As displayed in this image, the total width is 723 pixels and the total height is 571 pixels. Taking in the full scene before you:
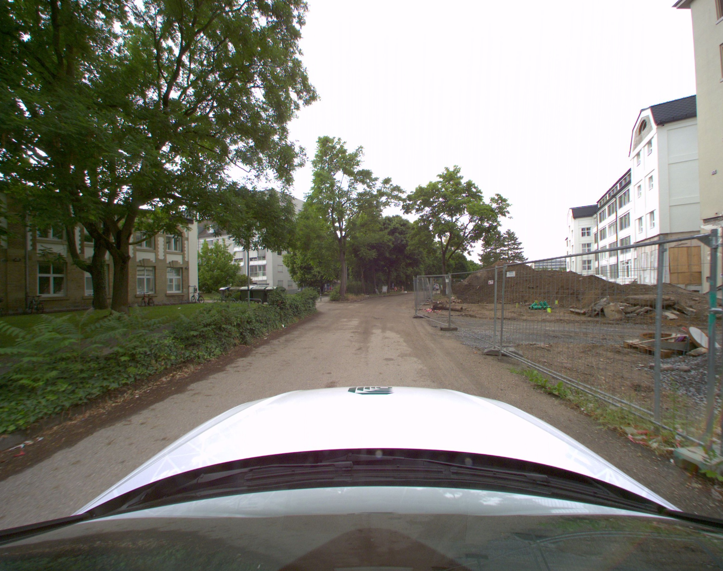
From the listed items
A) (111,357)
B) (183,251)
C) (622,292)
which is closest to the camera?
(111,357)

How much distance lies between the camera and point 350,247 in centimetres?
2779

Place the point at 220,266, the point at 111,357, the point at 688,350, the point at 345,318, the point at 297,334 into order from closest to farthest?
the point at 111,357 < the point at 688,350 < the point at 297,334 < the point at 345,318 < the point at 220,266

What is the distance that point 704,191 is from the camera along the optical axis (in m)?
18.4

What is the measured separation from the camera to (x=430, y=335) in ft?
27.5

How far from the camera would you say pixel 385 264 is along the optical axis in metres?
37.4

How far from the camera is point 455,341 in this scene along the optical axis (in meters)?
7.30

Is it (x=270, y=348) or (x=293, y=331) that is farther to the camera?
(x=293, y=331)

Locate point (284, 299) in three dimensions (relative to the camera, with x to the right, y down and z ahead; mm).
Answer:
(-3247, 602, 10686)

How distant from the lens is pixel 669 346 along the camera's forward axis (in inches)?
208

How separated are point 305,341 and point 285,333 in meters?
1.36

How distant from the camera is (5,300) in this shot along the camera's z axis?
616 inches

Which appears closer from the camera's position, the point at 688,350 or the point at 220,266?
the point at 688,350

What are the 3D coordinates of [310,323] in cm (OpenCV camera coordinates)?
(-227, 156, 1085)

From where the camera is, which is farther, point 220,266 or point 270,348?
point 220,266

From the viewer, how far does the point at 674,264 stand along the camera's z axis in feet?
89.6

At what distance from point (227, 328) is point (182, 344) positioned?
4.26 ft

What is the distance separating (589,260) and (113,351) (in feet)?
279

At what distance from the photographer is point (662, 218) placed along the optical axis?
27546 millimetres

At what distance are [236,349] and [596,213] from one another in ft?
271

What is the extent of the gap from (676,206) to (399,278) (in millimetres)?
36329

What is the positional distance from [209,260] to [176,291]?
18.9 meters

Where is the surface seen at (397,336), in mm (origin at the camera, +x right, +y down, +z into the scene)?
(929, 1574, 8191)
